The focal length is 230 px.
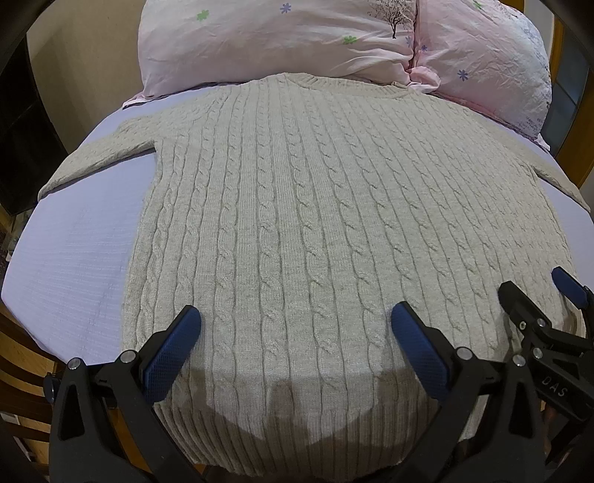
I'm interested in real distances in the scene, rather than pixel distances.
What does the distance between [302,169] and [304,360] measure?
122mm

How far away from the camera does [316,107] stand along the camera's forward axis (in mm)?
211

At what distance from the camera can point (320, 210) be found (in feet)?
0.45

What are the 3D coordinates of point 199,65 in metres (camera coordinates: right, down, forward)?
(-0.147, -0.275, 0.252)

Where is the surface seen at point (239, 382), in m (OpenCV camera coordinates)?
(-0.025, 0.064, 0.087)

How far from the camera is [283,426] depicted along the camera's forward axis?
0.08m

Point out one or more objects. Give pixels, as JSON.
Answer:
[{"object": "beige cable-knit sweater", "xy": [316, 223]}, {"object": "bed", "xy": [74, 253]}]

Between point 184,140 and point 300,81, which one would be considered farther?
point 300,81

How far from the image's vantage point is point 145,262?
0.384ft

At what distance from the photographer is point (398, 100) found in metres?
0.24

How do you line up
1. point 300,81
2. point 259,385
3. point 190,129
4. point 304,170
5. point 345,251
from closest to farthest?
point 259,385 < point 345,251 < point 304,170 < point 190,129 < point 300,81

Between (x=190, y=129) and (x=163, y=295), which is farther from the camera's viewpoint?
(x=190, y=129)

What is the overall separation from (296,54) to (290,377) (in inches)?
14.16

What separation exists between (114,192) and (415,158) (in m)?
0.28

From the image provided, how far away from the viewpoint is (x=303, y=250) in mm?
122

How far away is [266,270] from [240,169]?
8.3 centimetres

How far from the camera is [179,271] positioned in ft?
0.38

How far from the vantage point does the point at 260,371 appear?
9.0 centimetres
